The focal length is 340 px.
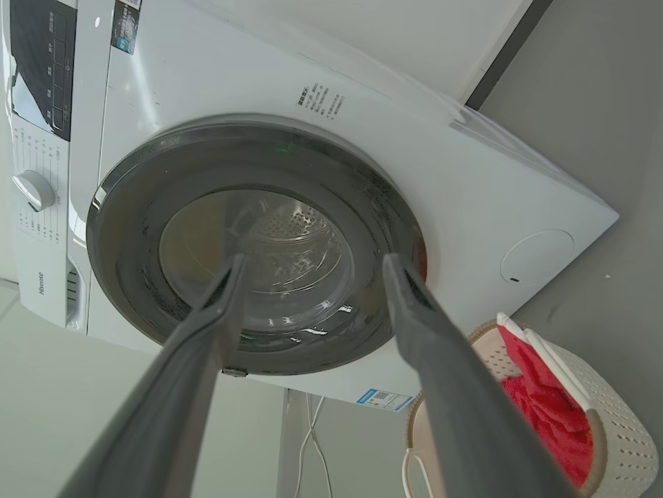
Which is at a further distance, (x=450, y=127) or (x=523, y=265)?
(x=523, y=265)

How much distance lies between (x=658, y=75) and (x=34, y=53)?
2.945 feet

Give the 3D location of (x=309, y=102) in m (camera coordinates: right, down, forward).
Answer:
(-0.027, -0.168, 0.389)

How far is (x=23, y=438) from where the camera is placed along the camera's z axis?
3.264ft

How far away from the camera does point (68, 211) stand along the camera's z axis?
0.464m

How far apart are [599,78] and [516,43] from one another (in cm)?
31.1

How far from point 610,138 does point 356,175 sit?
1.700ft

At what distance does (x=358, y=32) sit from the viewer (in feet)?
2.832

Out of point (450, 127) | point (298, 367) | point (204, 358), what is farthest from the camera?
point (298, 367)

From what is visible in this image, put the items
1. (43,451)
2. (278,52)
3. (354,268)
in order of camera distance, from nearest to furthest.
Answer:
(278,52), (354,268), (43,451)

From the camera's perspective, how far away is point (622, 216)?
0.549 m

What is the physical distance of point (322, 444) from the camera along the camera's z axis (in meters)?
1.245

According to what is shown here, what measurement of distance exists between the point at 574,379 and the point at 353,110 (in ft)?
1.290

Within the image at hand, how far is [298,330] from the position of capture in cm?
64.0

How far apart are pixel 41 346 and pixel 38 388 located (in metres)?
0.169

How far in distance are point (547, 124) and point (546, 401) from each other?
587mm

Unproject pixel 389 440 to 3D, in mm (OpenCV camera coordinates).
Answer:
(150, 502, 902)

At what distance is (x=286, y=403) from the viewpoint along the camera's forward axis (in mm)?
1518

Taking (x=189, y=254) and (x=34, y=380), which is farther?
(x=34, y=380)

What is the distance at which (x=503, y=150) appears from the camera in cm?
45.1

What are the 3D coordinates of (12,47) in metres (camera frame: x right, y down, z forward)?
(-0.360, -0.228, 0.346)

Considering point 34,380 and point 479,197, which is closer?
point 479,197

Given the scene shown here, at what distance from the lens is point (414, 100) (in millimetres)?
439
